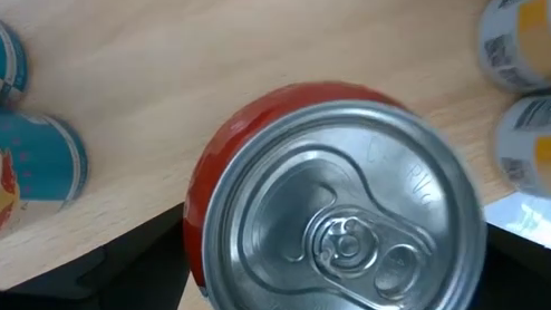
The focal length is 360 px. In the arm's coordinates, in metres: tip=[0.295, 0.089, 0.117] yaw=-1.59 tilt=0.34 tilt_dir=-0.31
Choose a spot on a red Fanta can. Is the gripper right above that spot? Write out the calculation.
Red Fanta can: pixel (335, 212)
Going straight down, the gripper lands at: (306, 216)
Gap right in the image ≈ -0.001 m
Gap up in the image ≈ 0.008 m
Image right, in the arm's axes = (cos(yaw), sin(yaw)) = (cos(-1.59), sin(-1.59)) = (-0.019, -1.000)
Image up, in the arm's axes = (-sin(yaw), cos(yaw)) = (1.000, -0.019)
Move = gap right × image right + gap up × image up = -0.001 × (-0.019, -1.000) + 0.008 × (1.000, -0.019) = (0.008, 0.001) m
New position = tip + move = (0.295, 0.089) + (0.008, 0.001) = (0.303, 0.090) m
Distance to move = √(0.008² + 0.001²) = 0.008 m
Lined up (within 0.02 m)? 0.008 < 0.02, so yes
